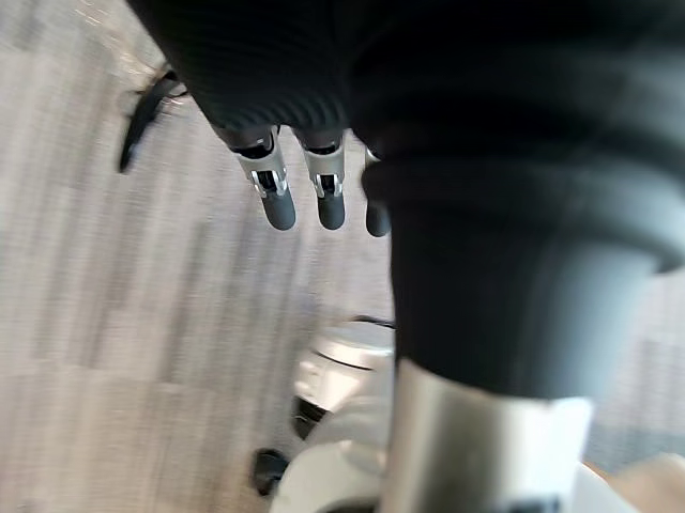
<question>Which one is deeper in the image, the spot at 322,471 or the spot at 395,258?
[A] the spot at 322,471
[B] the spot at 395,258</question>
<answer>A</answer>
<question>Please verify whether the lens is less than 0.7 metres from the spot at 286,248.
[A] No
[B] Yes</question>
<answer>B</answer>
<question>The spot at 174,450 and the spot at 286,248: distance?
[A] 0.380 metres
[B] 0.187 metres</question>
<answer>A</answer>
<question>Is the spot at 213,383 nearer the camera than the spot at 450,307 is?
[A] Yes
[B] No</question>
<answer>B</answer>
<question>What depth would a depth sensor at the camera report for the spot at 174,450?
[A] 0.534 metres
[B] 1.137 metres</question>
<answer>A</answer>
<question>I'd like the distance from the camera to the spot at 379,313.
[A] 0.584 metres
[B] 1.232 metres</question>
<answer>A</answer>
